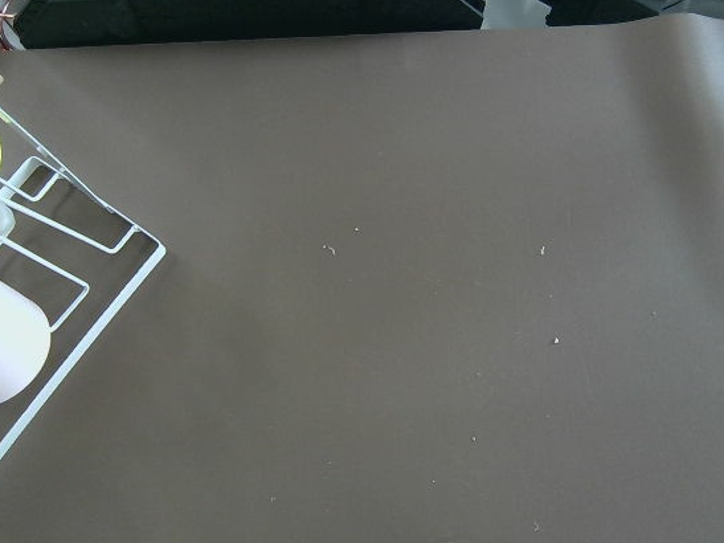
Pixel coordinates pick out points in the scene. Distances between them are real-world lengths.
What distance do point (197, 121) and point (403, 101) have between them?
0.557ft

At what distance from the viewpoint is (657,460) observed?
44.2 centimetres

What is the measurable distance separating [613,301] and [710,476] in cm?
14.0

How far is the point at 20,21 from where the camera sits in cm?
49.8

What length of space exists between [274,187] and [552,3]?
1.160 feet

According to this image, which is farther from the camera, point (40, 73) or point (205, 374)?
point (40, 73)

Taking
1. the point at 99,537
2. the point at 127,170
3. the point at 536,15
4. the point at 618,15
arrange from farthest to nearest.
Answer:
the point at 536,15
the point at 618,15
the point at 127,170
the point at 99,537

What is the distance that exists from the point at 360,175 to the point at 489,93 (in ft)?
0.433

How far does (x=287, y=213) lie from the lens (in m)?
0.485

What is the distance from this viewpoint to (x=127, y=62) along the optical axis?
51.8 cm

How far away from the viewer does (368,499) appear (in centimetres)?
43.0

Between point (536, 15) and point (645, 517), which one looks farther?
point (536, 15)

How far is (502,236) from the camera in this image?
19.07 inches

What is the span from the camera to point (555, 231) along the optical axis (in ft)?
1.597

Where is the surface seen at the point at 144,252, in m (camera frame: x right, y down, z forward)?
(-0.167, -0.015, 0.473)

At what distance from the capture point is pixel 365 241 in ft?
1.577

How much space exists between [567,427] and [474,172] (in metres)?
0.208

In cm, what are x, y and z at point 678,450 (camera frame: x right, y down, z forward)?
(22.9, 13.0, 44.4)

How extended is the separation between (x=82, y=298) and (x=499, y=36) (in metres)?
0.404

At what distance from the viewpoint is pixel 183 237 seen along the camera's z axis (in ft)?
1.567

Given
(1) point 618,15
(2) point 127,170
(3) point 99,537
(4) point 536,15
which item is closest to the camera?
(3) point 99,537

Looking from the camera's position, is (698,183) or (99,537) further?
(698,183)

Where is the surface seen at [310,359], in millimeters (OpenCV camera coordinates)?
(-38, 65, 455)
